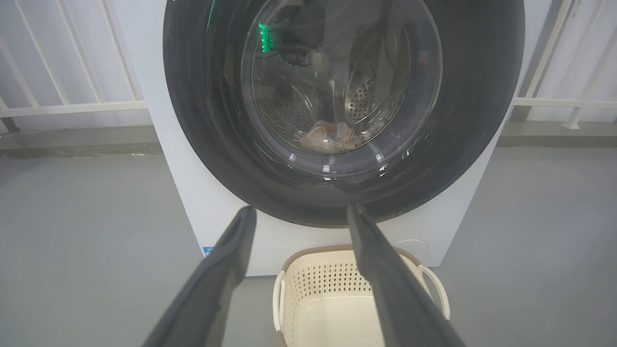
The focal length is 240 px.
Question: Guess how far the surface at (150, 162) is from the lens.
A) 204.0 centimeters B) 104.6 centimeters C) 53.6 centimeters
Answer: B)

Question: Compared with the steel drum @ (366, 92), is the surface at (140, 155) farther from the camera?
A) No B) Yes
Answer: B)

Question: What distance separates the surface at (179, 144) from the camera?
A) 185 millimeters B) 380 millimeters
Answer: B)

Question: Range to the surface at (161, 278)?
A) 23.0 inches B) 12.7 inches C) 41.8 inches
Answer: A)

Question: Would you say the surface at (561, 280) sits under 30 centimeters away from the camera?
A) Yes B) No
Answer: B)

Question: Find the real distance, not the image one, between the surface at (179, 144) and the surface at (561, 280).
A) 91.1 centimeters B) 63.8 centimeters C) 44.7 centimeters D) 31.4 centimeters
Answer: A)

